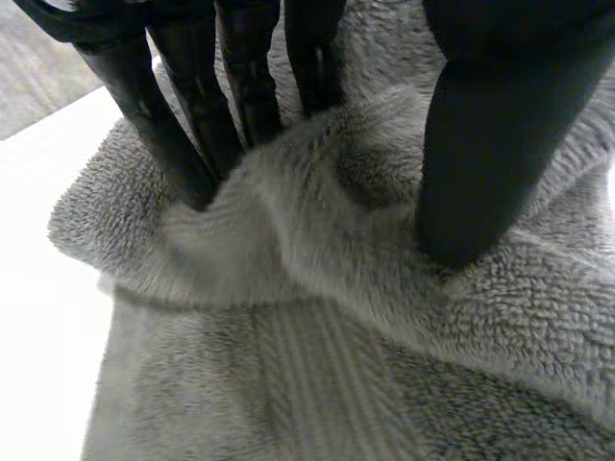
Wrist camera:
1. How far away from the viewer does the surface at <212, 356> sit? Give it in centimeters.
13.7 cm
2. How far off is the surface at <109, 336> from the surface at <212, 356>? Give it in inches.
2.3 in
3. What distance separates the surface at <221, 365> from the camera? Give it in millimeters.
133 mm
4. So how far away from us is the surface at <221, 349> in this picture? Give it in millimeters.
137 mm
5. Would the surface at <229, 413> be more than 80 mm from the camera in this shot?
Yes
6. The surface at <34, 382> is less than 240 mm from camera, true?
Yes
